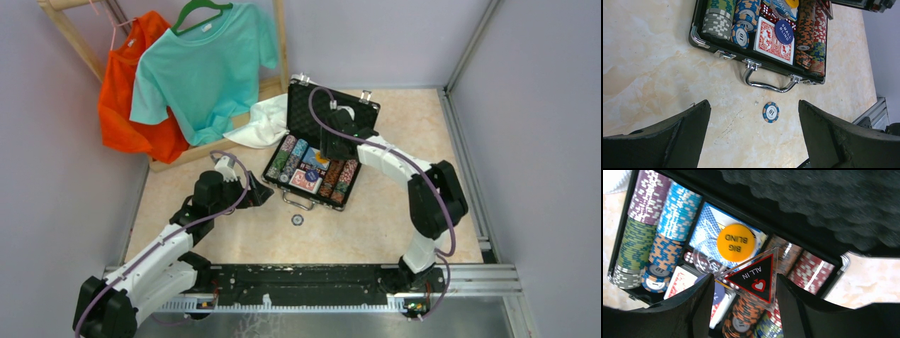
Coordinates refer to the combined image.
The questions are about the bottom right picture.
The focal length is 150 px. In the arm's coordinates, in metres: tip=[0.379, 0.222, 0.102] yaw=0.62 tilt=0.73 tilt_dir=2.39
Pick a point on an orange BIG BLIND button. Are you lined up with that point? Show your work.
Orange BIG BLIND button: pixel (736, 242)
Spot straight below the gripper: (747, 275)
Error right in the picture: about -0.023 m
Error up in the picture: about 0.028 m
Picture right, in the arm's axes = (cos(yaw), sin(yaw)) = (cos(0.62), sin(0.62)) = (0.814, 0.581)
Picture up, in the arm's axes = (-sin(yaw), cos(yaw)) = (-0.581, 0.814)
Move = error right * picture right + error up * picture up = -0.023 * (0.814, 0.581) + 0.028 * (-0.581, 0.814) = (-0.035, 0.009) m
New position = tip + move = (0.379, 0.222) + (-0.035, 0.009) = (0.344, 0.231) m
Distance to move = sqrt((-0.035)^2 + 0.009^2) = 0.036 m
Lined up (within 0.02 m)? 0.036 >= 0.02, so no
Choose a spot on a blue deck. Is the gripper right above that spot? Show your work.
Blue deck: pixel (707, 229)
Spot straight below the gripper: (747, 275)
Error right in the picture: about -0.063 m
Error up in the picture: about 0.045 m
Picture right, in the arm's axes = (cos(yaw), sin(yaw)) = (cos(0.62), sin(0.62)) = (0.814, 0.581)
Picture up, in the arm's axes = (-sin(yaw), cos(yaw)) = (-0.581, 0.814)
Move = error right * picture right + error up * picture up = -0.063 * (0.814, 0.581) + 0.045 * (-0.581, 0.814) = (-0.077, 0.000) m
New position = tip + move = (0.379, 0.222) + (-0.077, 0.000) = (0.302, 0.222) m
Distance to move = sqrt((-0.077)^2 + 0.000^2) = 0.077 m
Lined up (within 0.02 m)? 0.077 >= 0.02, so no
